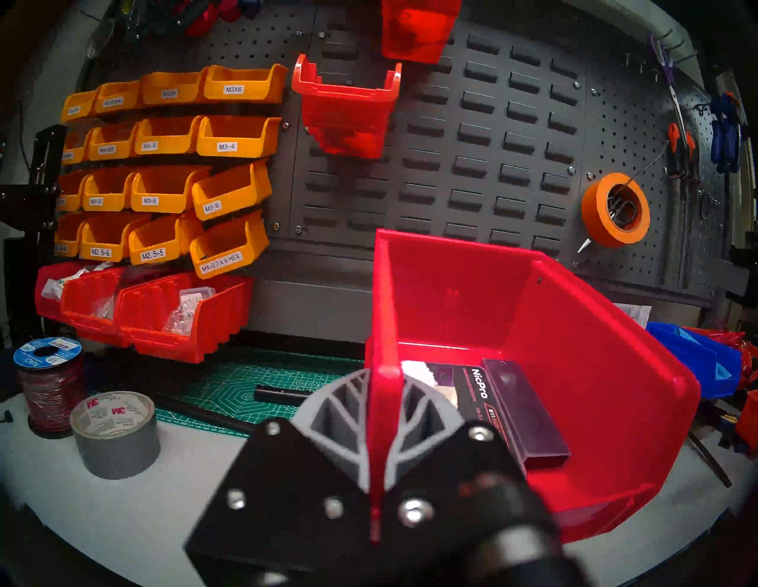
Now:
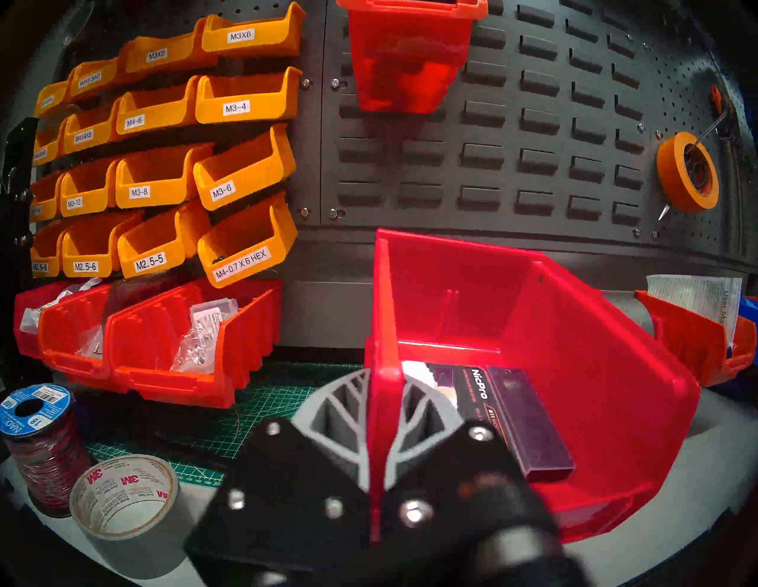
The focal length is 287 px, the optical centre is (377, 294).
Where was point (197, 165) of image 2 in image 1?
[195, 184]
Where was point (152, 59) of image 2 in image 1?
[165, 96]
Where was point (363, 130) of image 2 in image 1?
[326, 167]
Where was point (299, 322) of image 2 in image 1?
[263, 312]
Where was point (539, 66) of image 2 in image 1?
[476, 119]
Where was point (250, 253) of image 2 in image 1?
[228, 255]
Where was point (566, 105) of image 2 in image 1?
[497, 152]
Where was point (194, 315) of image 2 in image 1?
[182, 297]
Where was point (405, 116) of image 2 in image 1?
[359, 159]
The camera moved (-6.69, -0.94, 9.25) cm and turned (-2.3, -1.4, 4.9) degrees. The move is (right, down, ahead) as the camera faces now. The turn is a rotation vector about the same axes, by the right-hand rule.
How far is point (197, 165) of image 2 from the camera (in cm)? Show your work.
Match in image 1: (195, 184)
Lens distortion: too large to triangulate
Estimated depth ≈ 26.6 cm
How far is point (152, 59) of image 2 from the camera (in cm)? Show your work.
Match in image 1: (165, 96)
Lens distortion: too large to triangulate
Estimated depth ≈ 22.7 cm
